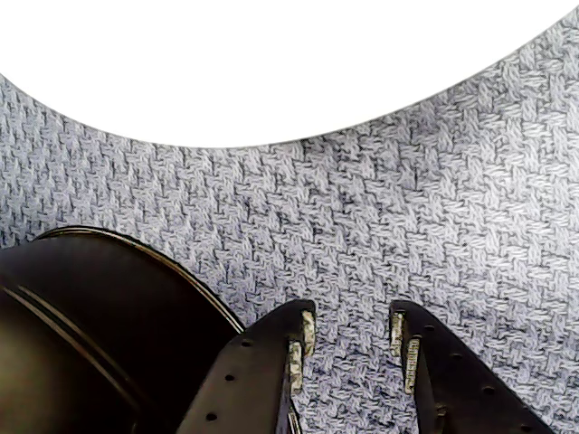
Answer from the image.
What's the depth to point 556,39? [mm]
99 millimetres
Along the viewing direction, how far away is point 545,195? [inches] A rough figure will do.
4 inches
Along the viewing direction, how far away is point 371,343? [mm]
147 millimetres
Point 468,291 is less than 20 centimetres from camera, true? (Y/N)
Y
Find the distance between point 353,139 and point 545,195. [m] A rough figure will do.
0.05 metres
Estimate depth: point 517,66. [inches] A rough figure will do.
4 inches
